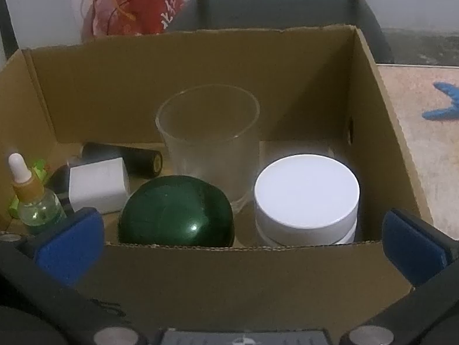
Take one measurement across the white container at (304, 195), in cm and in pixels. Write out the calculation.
Actual span ≈ 4.9 cm
Opposite edges: (255, 201), (358, 198)
Span in the image = sqrt((358 - 255)^2 + (201 - 198)^2) = 103 px
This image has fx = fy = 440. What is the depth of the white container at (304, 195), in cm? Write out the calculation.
Distance from the camera = focal length * actual span / span in the image = 440 * 4.9 / 103 = 20.9 cm
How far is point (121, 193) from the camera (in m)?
0.327
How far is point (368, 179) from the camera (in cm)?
28.4
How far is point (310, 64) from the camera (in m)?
0.354
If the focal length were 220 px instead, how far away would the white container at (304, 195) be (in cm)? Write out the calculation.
Distance from the camera = focal length * actual span / span in the image = 220 * 4.9 / 103 = 10.5 cm
